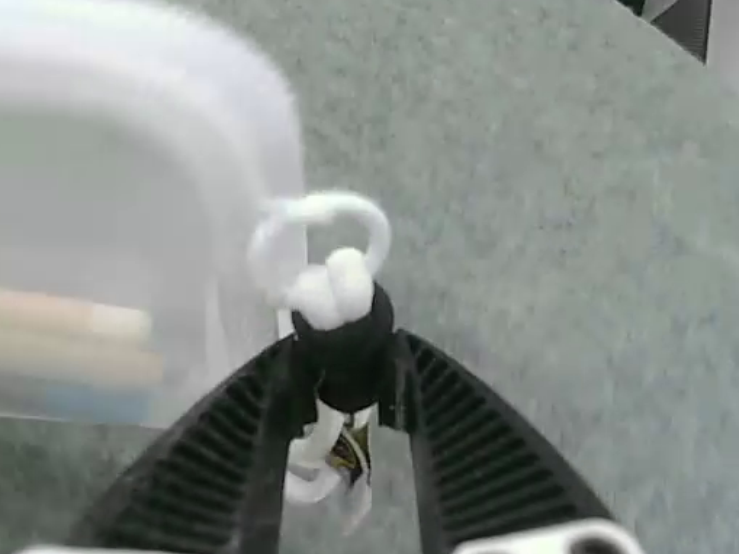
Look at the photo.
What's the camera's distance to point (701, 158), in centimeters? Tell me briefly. It's about 41.0 cm away.
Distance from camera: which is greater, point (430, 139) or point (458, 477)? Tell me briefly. Point (430, 139) sits farther back.
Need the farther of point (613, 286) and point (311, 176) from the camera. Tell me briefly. It would be point (613, 286).
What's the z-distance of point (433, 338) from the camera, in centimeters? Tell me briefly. Maybe 29.2 cm.
